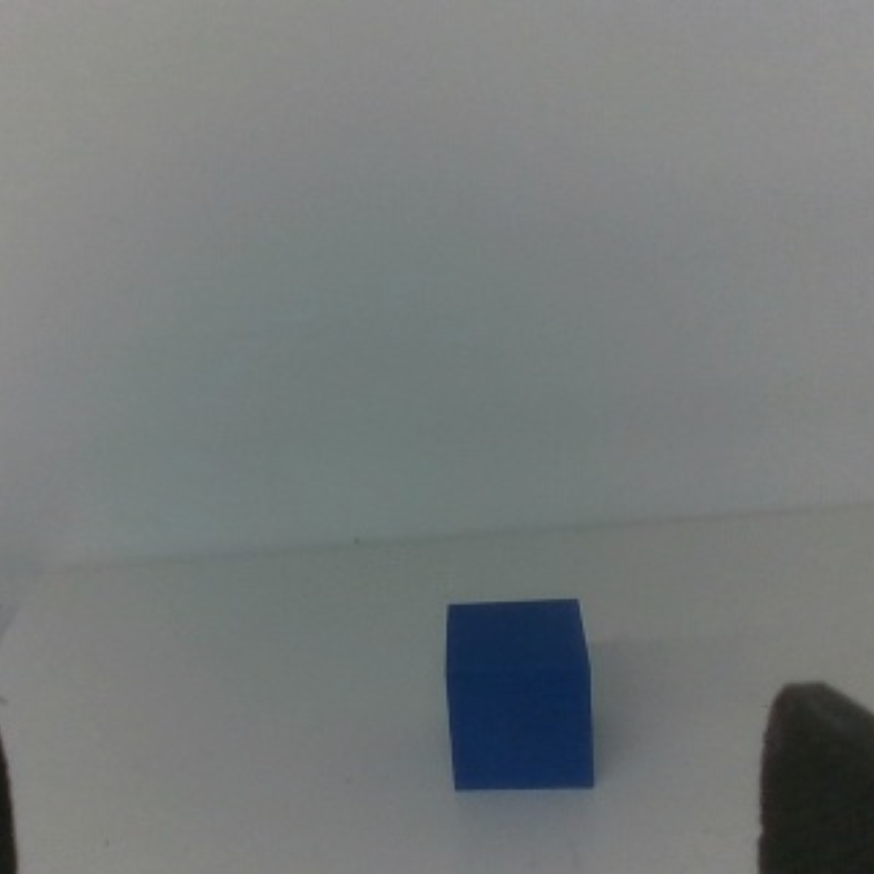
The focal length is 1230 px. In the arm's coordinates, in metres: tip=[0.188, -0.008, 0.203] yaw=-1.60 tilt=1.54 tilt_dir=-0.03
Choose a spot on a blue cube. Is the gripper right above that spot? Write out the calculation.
Blue cube: pixel (518, 646)
Going straight down, the gripper lands: below the picture
Error right in the picture ≈ 0.050 m
Error up in the picture ≈ 0.285 m
Picture right, in the arm's axes = (cos(yaw), sin(yaw)) = (cos(-1.60), sin(-1.60)) = (-0.029, -1.000)
Picture up, in the arm's axes = (-sin(yaw), cos(yaw)) = (1.000, -0.029)
Move = error right × picture right + error up × picture up = 0.050 × (-0.029, -1.000) + 0.285 × (1.000, -0.029) = (0.284, -0.058) m
Target = tip + move = (0.188, -0.008) + (0.284, -0.058) = (0.472, -0.066) m
Length of the move = √(0.284² + (-0.058)²) = 0.290 m
Lined up (within 0.02 m)? 0.290 ≥ 0.02, so no
